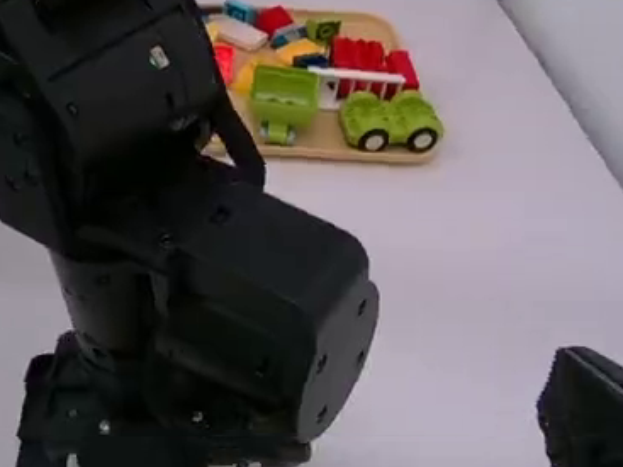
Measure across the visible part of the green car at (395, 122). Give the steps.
True size ≈ 9.4 cm
Edges: (340, 122), (440, 122)
Apparent size = 440 − 340 = 100 px
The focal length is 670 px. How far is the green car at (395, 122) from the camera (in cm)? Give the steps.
Depth = focal length × true size ÷ apparent size = 670 × 9.4 ÷ 100 = 63.0 cm
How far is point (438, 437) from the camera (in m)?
0.43
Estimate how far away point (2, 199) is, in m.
0.22
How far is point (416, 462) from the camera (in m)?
0.41
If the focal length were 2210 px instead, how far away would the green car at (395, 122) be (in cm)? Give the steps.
Depth = focal length × true size ÷ apparent size = 2210 × 9.4 ÷ 100 = 207.7 cm
